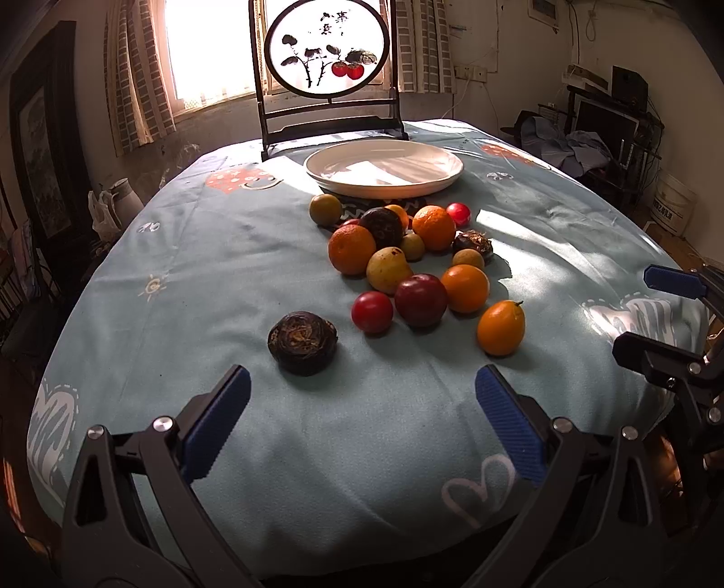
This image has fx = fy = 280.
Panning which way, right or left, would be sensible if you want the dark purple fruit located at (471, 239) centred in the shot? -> right
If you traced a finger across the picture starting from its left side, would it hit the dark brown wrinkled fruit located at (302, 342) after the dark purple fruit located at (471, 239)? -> no
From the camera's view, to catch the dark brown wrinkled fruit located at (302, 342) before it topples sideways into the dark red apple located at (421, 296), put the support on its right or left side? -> right
